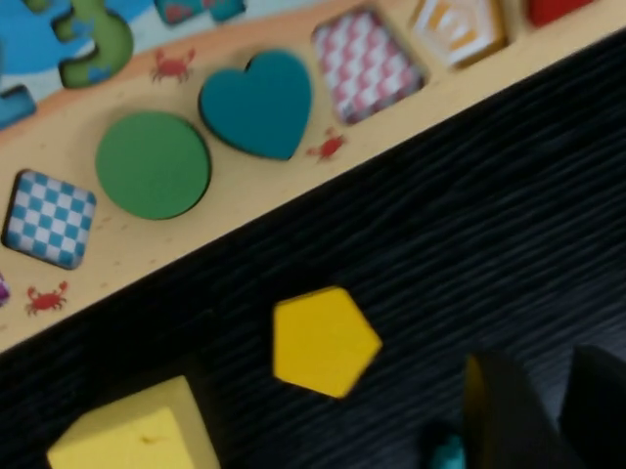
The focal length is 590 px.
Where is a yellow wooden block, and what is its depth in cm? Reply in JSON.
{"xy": [327, 342], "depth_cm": 19.6}
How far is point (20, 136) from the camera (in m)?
0.202
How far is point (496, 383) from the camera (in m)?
0.095
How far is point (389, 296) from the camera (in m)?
0.213
